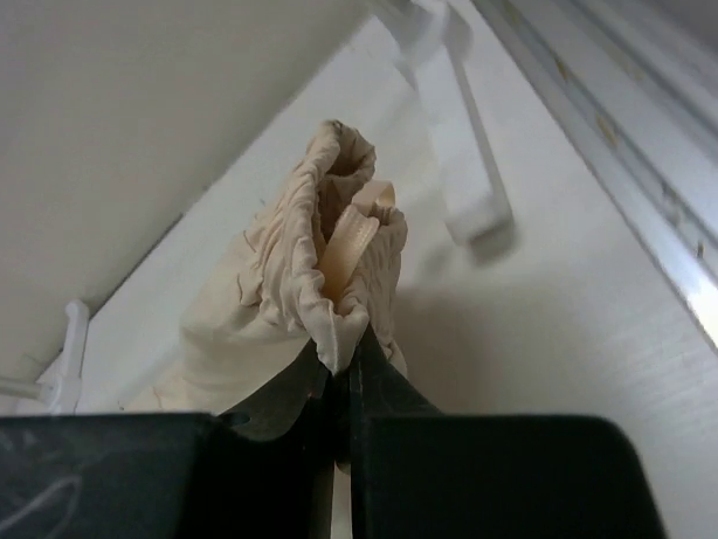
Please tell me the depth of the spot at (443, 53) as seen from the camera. The distance between the lens and the spot at (443, 53) is 32.1 cm.
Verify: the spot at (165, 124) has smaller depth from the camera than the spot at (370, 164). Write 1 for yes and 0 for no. 0
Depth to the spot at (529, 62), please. The distance from the camera to the spot at (529, 62) is 31.2 cm.
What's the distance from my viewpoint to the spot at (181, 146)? The spot at (181, 146) appears at a camera distance of 60.1 cm.
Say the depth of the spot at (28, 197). The picture puts the spot at (28, 197) at a depth of 62.4 cm.
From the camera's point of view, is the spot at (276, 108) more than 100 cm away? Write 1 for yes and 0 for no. 0
